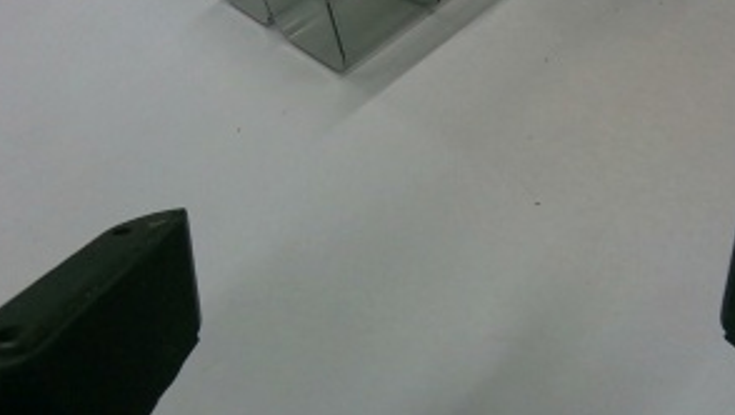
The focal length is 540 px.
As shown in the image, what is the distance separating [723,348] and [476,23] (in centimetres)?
17.7

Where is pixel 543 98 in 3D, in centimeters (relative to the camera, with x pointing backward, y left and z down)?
(-22.3, -7.5, -4.6)

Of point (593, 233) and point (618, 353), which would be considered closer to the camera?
point (618, 353)

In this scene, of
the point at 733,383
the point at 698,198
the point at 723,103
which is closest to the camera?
the point at 733,383

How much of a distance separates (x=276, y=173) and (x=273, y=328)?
6.9cm

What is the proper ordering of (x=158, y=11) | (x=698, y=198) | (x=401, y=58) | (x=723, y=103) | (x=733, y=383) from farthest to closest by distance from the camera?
(x=158, y=11), (x=401, y=58), (x=723, y=103), (x=698, y=198), (x=733, y=383)

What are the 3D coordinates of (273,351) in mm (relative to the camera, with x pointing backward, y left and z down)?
(-183, 30, 47)

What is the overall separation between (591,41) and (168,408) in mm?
224

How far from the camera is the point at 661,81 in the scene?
8.53 inches

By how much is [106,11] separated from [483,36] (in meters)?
0.226

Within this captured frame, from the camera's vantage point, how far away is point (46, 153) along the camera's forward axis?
0.263 meters

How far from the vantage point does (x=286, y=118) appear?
24.7cm

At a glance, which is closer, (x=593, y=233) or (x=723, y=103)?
(x=593, y=233)

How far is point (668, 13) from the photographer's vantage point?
238 millimetres

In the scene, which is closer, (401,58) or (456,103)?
(456,103)

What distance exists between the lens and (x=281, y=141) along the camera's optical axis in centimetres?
23.9

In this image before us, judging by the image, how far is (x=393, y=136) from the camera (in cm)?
22.7

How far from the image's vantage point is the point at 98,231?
0.229 metres

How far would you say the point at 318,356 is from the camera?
179mm

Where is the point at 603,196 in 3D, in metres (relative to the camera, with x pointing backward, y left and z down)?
(-0.191, -0.086, -0.004)

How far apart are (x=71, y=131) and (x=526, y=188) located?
0.214 metres

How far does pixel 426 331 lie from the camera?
6.93 inches

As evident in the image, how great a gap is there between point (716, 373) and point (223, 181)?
0.189 meters
